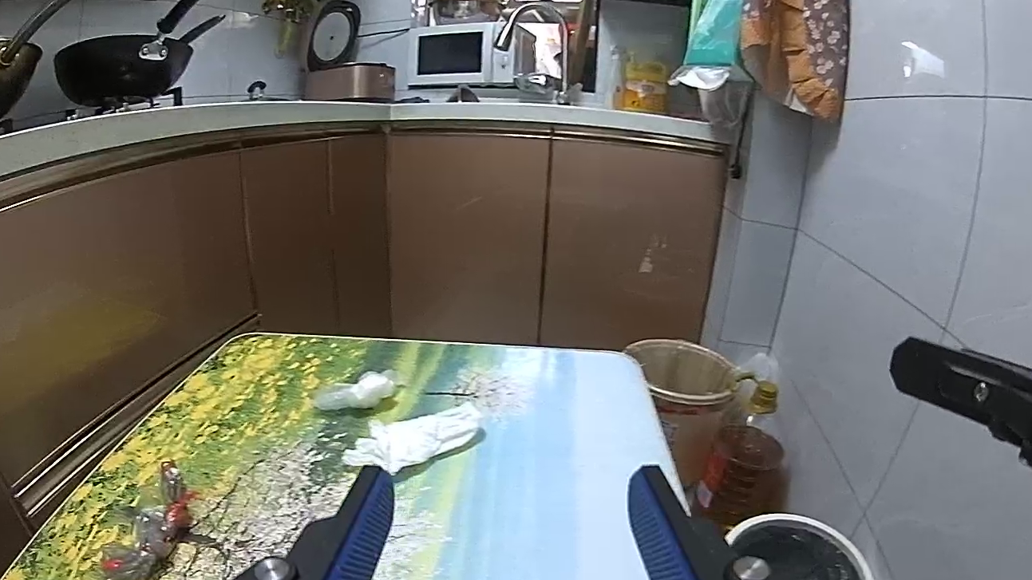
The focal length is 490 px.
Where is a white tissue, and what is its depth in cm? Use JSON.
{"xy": [405, 443], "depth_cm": 42.9}
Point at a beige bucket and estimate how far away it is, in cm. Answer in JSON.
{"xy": [693, 381], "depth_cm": 111.9}
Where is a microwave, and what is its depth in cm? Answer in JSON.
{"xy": [449, 54], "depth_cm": 156.1}
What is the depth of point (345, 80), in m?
1.395
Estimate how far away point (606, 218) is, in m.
1.214
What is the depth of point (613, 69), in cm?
148.3
